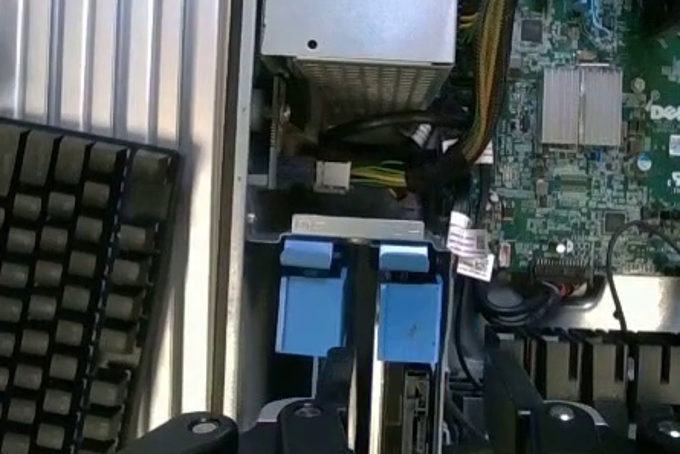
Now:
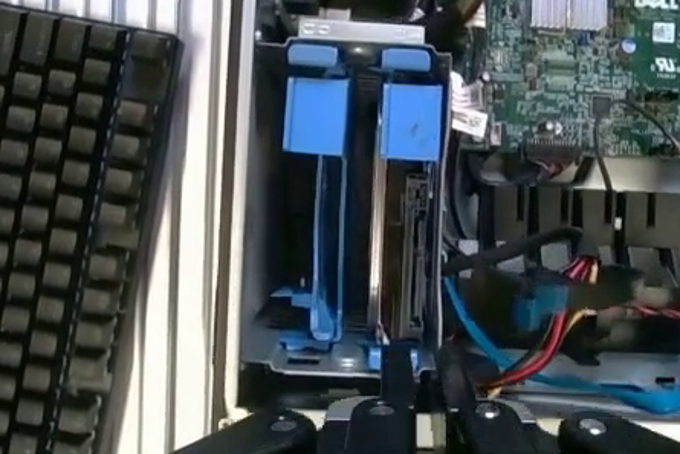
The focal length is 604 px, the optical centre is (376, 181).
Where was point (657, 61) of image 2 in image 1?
[674, 176]
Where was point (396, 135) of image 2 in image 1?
[394, 337]
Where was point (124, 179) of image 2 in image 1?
[125, 305]
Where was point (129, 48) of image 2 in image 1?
[129, 166]
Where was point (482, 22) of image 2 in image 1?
[489, 155]
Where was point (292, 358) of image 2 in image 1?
out of view
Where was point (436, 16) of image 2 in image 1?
[441, 159]
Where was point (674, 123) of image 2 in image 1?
out of view
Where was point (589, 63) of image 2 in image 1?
[602, 178]
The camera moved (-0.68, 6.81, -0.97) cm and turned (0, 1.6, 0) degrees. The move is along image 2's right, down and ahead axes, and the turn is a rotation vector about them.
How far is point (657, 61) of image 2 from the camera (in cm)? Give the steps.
In image 1: (674, 176)
Lens distortion: small
Corrected for the turn = (674, 176) rotated by (0, -1.6, 0) degrees = (653, 176)
Shift in y = 176 - 61 = 115 px
Pixels from centre = 176 - 181 = -5 px
Depth = (focal length * move down - pixels from centre * move ahead) / shift = (604 * 6.81 - (-5) * (-0.97)) / 115 = (4113.24 - 4.85) / 115 = 4108.39 / 115 = 35.7 cm
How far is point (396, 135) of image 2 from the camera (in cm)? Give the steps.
In image 1: (394, 337)
Lens distortion: small
Corrected for the turn = (394, 337) rotated by (0, -1.6, 0) degrees = (377, 337)
Shift in y = 337 - 135 = 202 px
Pixels from centre = 337 - 181 = 156 px
Depth = (focal length * move down - pixels from centre * move ahead) / shift = (604 * 6.81 - 156 * (-0.97)) / 202 = (4113.24 - (-151.32)) / 202 = 4264.56 / 202 = 21.1 cm
